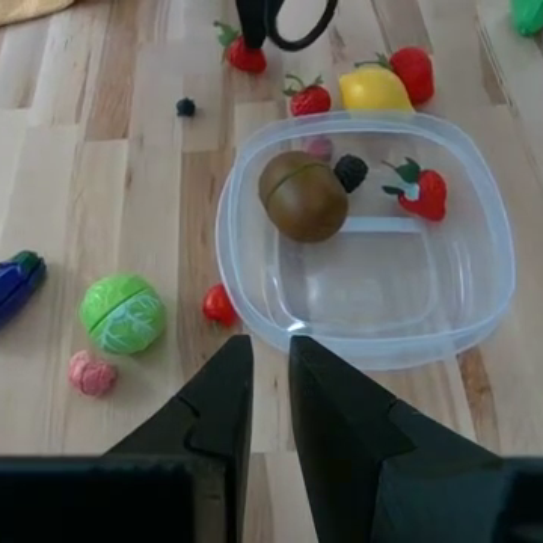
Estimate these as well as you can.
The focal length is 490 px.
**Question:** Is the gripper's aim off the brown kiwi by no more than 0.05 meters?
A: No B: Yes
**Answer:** B

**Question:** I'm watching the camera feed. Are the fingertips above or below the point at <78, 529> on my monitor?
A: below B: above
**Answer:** B

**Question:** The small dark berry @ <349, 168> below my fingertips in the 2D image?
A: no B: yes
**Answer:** A

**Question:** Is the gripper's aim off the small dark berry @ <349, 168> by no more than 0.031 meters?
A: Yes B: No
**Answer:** B

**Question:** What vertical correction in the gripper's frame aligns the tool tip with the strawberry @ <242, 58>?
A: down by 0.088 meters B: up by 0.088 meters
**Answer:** B

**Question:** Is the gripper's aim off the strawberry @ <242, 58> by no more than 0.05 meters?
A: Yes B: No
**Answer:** B

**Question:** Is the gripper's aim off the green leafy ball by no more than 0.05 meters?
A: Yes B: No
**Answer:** B

